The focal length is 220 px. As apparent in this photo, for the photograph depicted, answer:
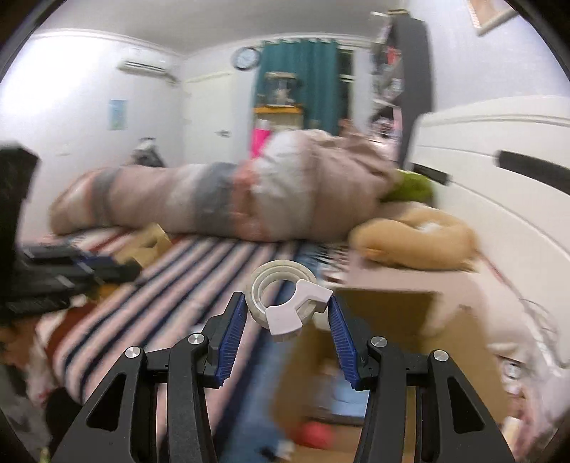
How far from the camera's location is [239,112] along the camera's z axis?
2.80 m

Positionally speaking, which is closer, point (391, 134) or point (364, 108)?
point (391, 134)

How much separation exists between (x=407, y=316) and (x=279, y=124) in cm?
297.9

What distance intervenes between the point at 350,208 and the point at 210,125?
3243mm

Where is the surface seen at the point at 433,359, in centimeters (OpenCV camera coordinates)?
(5.6, 4.4, 6.0)

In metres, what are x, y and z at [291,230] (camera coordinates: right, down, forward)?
(0.021, -0.038, 0.694)

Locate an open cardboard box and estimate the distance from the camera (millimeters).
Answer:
[392, 321], 219 millimeters

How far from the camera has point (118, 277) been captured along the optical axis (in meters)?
0.12

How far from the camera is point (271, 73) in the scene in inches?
87.35

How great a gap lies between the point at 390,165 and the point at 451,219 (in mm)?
261

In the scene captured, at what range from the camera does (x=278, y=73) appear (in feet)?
7.27

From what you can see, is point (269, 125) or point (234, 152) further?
point (234, 152)

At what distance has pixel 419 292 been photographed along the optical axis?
7.79 inches

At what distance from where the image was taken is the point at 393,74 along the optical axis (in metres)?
1.15

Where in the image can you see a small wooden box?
(150, 246)

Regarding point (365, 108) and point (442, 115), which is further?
point (365, 108)

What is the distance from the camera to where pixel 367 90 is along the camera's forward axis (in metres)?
2.29

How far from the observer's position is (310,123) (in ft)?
8.48

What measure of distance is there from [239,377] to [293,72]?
324.6 cm
